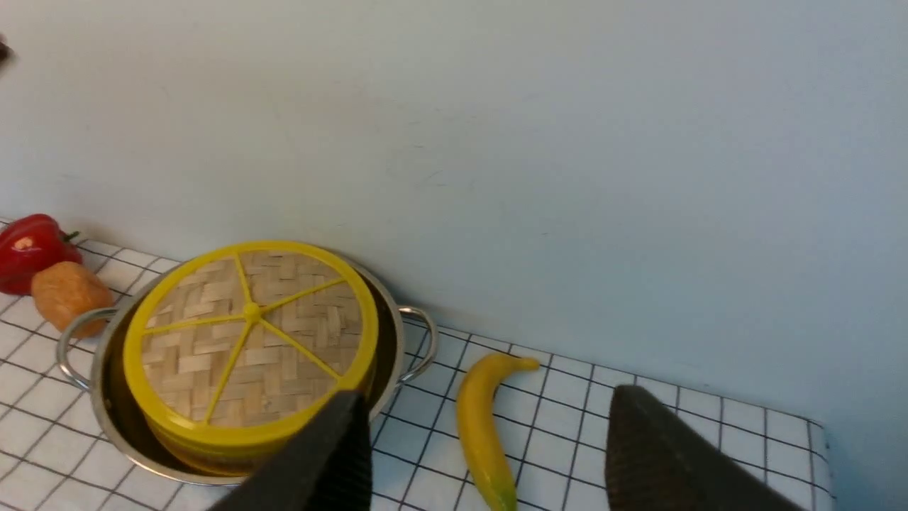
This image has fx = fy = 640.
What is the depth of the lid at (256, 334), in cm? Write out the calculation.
Actual size ≈ 22.3 cm
Opposite edges: (146, 413), (352, 268)
Apparent size = sqrt((352 - 146)^2 + (413 - 268)^2) = 252 px
Distance from the camera = focal length * actual size / apparent size = 640 * 22.3 / 252 = 56.6 cm
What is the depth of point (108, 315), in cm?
62.5
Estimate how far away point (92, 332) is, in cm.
67.0
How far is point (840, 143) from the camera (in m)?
0.489
